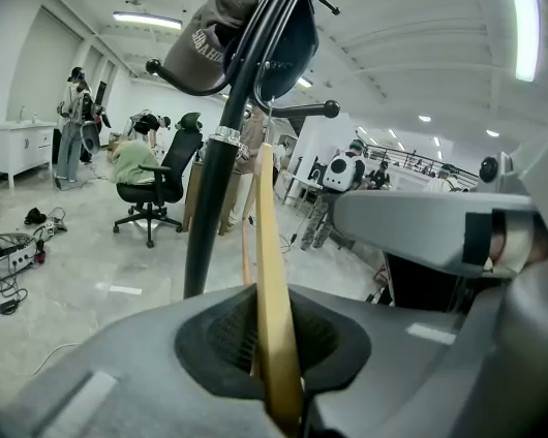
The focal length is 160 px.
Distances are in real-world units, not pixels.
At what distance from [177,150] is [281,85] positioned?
1457 mm

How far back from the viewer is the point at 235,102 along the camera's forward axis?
190 mm

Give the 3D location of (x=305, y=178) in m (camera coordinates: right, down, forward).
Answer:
(0.852, -1.092, 4.068)

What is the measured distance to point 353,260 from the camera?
245.2 centimetres

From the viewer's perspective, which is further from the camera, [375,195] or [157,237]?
[157,237]

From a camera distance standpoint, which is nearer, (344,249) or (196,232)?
(196,232)

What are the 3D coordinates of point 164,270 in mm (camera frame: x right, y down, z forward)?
(-845, 412, 1043)

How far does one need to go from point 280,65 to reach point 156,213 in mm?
1764

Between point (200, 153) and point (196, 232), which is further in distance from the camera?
point (200, 153)

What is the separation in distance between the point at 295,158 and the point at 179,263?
401.5cm

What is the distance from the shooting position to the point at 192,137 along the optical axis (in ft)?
3.949

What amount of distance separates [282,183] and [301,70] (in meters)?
3.946

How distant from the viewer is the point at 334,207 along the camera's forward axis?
0.288 feet

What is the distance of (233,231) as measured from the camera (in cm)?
196.2

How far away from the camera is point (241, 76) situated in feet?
0.567

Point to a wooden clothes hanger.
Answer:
(269,257)

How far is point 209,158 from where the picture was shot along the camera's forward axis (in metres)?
0.216

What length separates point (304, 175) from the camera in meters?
4.034
